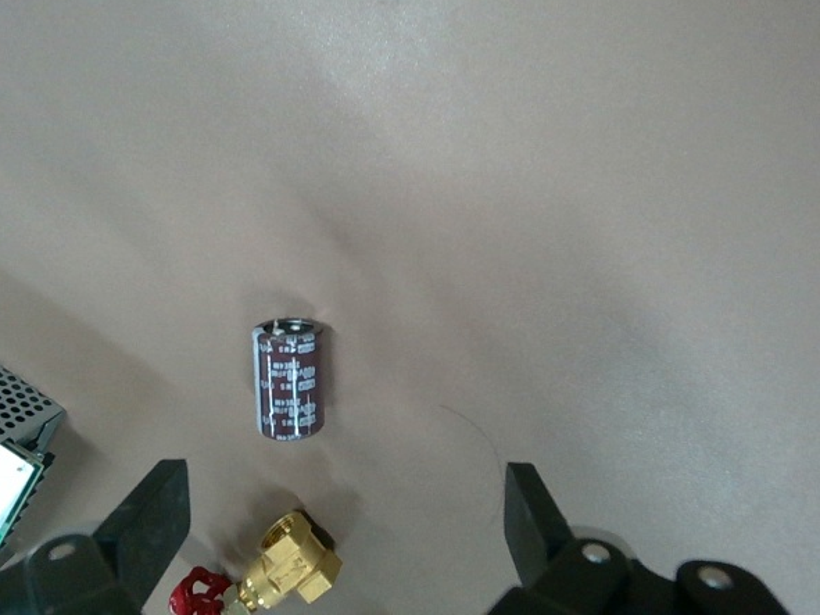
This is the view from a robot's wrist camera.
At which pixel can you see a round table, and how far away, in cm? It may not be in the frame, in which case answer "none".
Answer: none
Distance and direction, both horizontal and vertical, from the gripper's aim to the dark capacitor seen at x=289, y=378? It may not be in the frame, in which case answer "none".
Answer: Left: 2.7cm and up: 2.0cm
